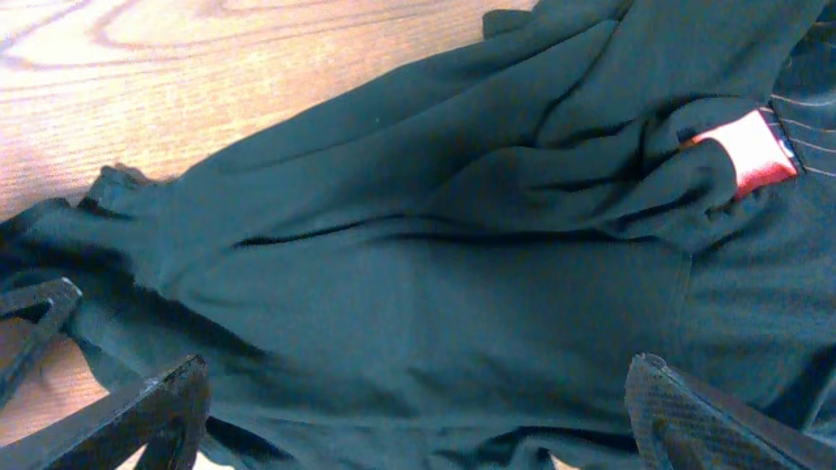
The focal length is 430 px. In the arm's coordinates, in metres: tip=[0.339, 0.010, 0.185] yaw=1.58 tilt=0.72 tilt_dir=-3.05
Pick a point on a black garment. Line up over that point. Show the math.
Black garment: pixel (419, 263)
Spot straight below the gripper: (436, 370)
Error right in the image ≈ -0.009 m
Error up in the image ≈ 0.066 m
Image right, in the arm's axes = (cos(yaw), sin(yaw)) = (cos(1.58), sin(1.58)) = (-0.009, 1.000)
Image up, in the arm's axes = (-sin(yaw), cos(yaw)) = (-1.000, -0.009)
Move = error right × image right + error up × image up = -0.009 × (-0.009, 1.000) + 0.066 × (-1.000, -0.009) = (-0.066, -0.010) m
New position = tip + move = (0.339, 0.010) + (-0.066, -0.010) = (0.273, 0.000) m
Distance to move = √((-0.066)² + (-0.010)²) = 0.067 m
Lined up before the move (within 0.02 m)? 0.067 ≥ 0.02, so no
